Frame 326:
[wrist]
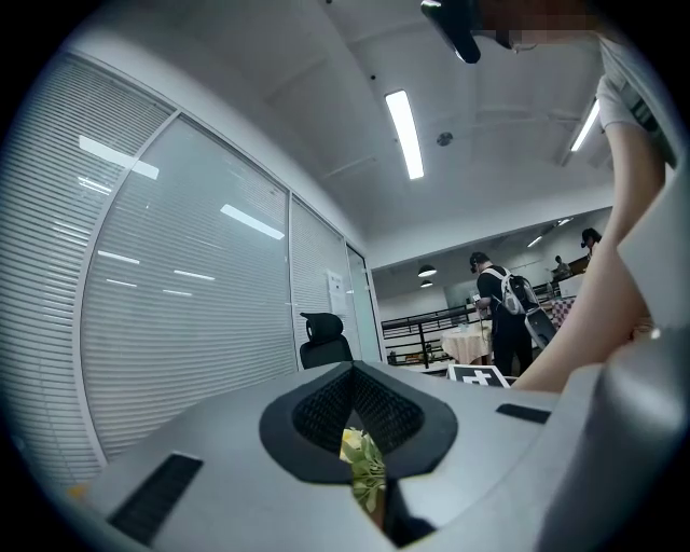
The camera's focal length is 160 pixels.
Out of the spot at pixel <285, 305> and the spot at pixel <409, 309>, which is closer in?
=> the spot at pixel <285, 305>
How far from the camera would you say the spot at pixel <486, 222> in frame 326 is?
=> approx. 239 cm
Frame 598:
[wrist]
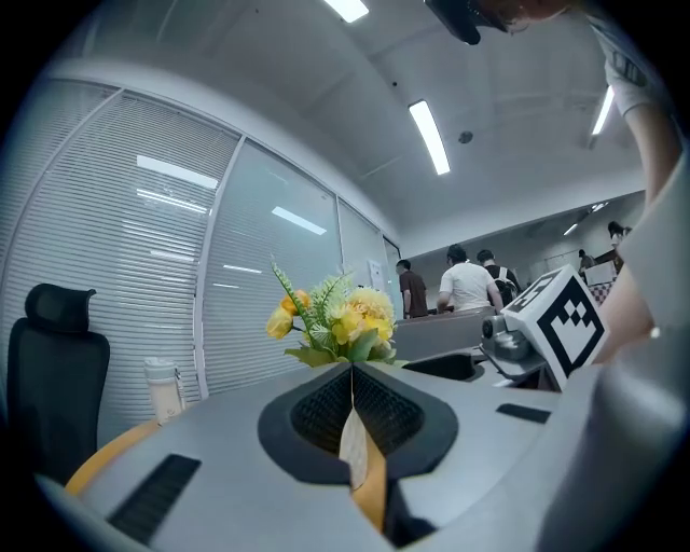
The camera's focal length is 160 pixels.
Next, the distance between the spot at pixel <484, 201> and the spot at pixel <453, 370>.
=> approx. 386 cm
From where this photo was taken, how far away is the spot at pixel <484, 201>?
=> approx. 247 cm
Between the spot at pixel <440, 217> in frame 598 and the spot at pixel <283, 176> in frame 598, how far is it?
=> approx. 307 cm
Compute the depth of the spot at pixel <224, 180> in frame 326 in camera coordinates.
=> approx. 77 cm
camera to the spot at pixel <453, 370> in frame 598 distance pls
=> approx. 14 cm
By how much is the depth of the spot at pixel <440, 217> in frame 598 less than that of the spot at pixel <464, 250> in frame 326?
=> 225 cm
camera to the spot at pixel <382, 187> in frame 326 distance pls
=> approx. 290 cm
